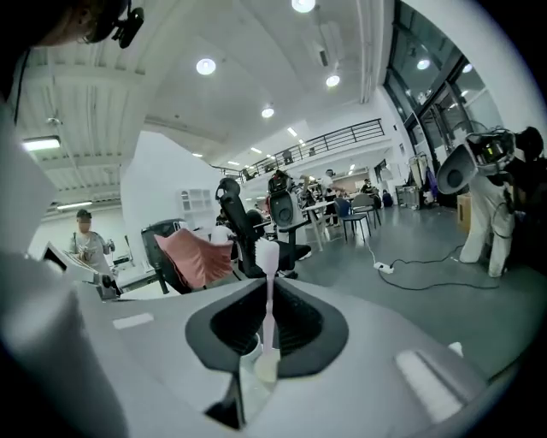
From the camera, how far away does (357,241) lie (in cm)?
193.9

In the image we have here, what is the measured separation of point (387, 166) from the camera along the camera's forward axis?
155.08 inches

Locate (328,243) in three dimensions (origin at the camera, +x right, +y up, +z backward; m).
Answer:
(1.062, -0.549, -2.259)

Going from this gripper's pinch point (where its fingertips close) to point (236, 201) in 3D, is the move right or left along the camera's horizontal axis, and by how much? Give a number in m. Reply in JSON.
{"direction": "left", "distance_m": 0.219}

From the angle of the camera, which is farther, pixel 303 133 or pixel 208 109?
pixel 303 133

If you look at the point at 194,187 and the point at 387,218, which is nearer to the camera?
the point at 387,218

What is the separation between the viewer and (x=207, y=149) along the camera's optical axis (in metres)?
7.100

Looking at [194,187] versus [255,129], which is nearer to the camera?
[194,187]

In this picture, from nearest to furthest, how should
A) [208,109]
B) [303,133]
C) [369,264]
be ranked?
[369,264], [208,109], [303,133]

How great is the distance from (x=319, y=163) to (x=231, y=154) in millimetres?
5746

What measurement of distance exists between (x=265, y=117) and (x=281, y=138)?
1.598 metres

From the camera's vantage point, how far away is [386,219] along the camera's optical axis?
2.553m

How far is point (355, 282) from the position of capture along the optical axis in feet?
3.410

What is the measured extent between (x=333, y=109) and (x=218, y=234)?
6.665m

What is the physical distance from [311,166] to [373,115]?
3469 mm

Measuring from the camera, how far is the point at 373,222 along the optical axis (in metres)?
2.603

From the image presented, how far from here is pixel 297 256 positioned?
1.006m

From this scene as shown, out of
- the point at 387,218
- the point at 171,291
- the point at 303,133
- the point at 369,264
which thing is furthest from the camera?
the point at 303,133

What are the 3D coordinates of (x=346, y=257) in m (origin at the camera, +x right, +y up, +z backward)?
(1.020, -0.598, -1.565)

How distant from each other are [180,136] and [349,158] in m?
8.238

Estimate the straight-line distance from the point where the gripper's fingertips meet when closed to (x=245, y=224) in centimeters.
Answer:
77.4

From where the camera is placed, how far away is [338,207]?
216.7cm

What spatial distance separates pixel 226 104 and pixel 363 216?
6.242m

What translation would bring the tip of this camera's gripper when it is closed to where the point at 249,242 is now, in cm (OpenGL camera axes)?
(-15.3, -16.1, -84.1)

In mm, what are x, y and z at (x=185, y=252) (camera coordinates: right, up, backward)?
(-789, -357, -1032)

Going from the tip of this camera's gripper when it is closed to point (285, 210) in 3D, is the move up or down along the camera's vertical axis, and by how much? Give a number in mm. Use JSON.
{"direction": "up", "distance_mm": 101}

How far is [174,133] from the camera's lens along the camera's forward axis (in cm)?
501.3
